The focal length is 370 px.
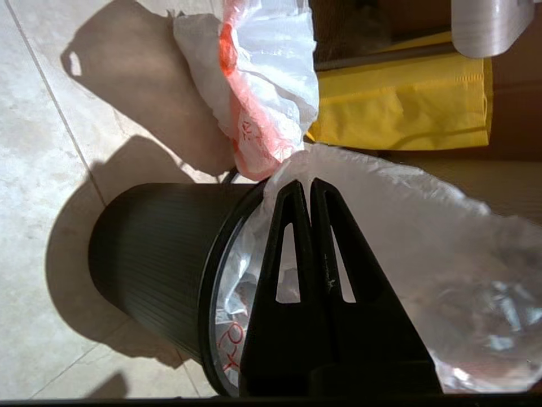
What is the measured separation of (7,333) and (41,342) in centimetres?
4.3

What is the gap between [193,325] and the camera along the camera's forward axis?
0.328 metres

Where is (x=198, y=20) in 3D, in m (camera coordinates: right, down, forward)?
(-0.107, -0.268, 0.538)

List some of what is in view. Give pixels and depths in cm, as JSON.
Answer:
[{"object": "bin", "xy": [154, 266], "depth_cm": 37.6}]

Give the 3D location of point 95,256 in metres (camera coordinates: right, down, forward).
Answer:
(-0.234, 0.070, 0.486)

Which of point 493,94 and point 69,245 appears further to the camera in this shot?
point 493,94

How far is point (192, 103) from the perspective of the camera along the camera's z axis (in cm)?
60.4

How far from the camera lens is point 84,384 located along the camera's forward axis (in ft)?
1.679

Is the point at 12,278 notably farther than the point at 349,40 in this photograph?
No

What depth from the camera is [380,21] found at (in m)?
0.915

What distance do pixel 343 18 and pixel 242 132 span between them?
536 mm

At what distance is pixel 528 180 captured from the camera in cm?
70.9

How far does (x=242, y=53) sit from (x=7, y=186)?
315mm

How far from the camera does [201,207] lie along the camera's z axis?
37.1cm

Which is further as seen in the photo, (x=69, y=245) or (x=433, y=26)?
(x=433, y=26)

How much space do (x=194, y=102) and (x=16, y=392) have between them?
0.469 metres

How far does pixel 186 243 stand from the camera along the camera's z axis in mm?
350

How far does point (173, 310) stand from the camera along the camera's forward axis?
349 mm
